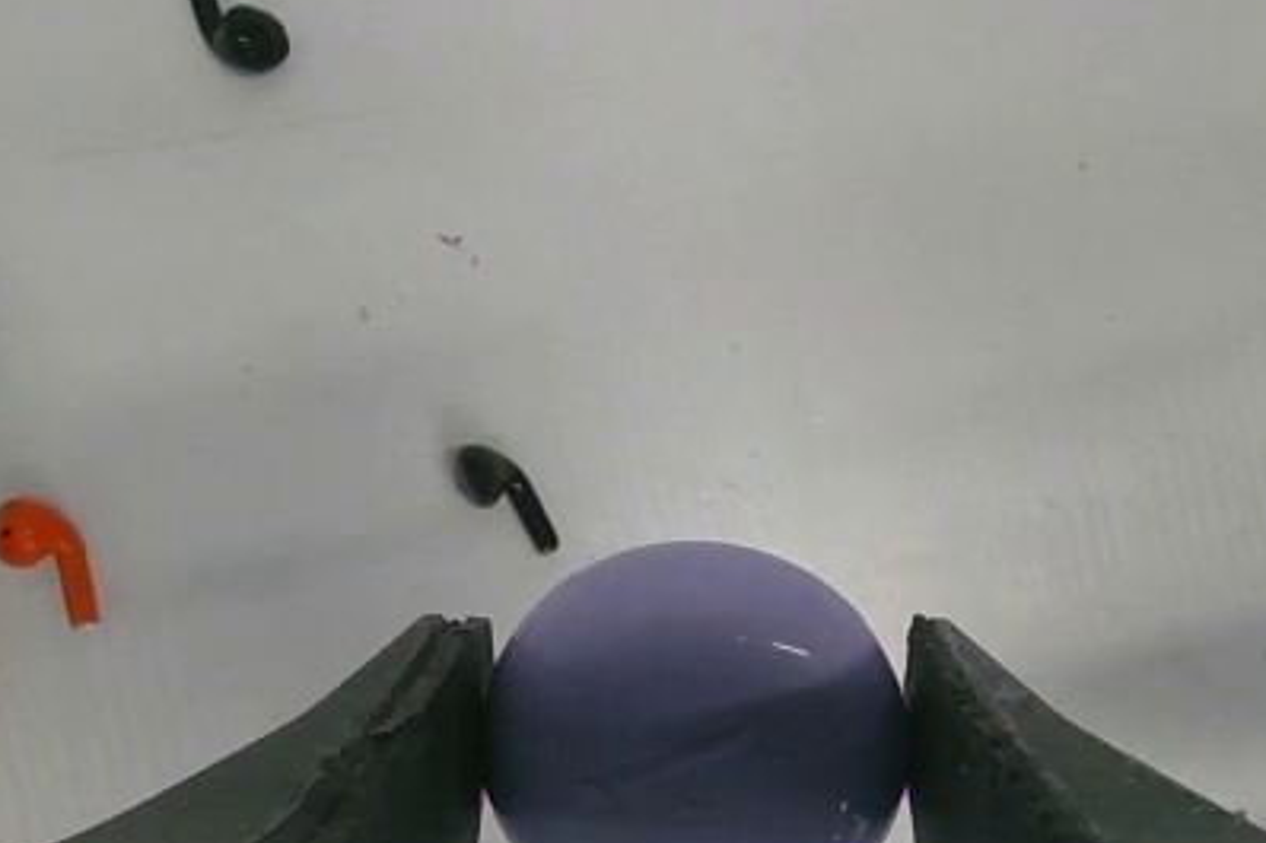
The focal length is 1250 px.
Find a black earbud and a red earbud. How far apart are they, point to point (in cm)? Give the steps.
Black earbud: pixel (240, 36), depth ≈ 28.9 cm
Red earbud: pixel (30, 532), depth ≈ 27.1 cm
Offset across the image ≈ 12.2 cm
Depth offset = 28.9 - 27.1 = 1.8 cm
Total distance = sqrt(offset across the image^2 + depth offset^2) = sqrt(12.2^2 + 1.8^2) = 12.3 cm
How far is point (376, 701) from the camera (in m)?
0.114
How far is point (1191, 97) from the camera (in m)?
0.346
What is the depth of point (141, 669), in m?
0.282
